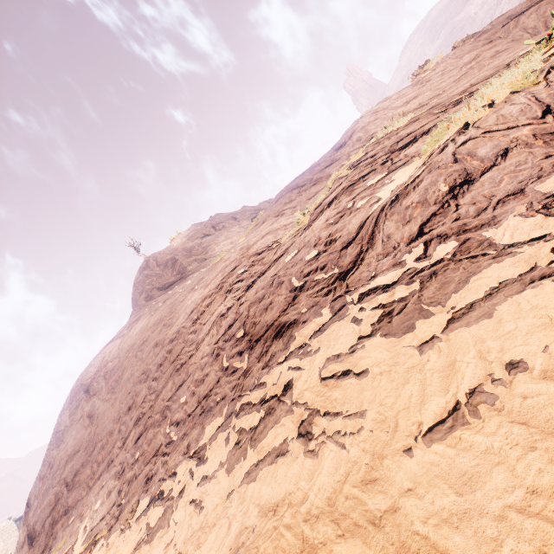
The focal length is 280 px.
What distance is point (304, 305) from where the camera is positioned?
582 centimetres

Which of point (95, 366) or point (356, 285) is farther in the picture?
point (95, 366)

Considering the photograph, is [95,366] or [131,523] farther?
[95,366]

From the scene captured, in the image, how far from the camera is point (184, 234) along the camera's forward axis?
36.1 m

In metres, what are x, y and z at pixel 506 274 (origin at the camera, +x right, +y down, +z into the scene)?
(2.11, -0.02, 2.54)

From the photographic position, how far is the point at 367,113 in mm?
14273

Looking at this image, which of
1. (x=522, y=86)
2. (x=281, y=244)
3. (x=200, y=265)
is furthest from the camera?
(x=200, y=265)

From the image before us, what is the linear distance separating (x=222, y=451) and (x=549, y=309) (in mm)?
4617

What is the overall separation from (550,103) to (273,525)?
582cm

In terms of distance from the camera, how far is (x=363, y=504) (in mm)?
1939

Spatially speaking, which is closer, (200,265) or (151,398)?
(151,398)

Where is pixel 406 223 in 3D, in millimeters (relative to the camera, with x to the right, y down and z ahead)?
(2053, -845, 4395)

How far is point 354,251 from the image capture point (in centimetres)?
547

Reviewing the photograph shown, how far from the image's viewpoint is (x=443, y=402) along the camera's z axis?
205cm

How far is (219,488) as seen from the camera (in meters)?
3.79

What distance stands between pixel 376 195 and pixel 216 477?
627 centimetres

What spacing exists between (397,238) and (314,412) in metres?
2.94

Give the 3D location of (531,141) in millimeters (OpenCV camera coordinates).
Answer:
(3232, -1717, 3512)

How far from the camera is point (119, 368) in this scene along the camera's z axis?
18.0 meters

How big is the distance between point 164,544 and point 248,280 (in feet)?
22.7

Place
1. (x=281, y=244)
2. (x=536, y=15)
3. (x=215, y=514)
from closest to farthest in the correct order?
(x=215, y=514) < (x=281, y=244) < (x=536, y=15)

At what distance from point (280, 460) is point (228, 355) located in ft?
15.9

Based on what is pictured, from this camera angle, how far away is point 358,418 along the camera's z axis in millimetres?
2564
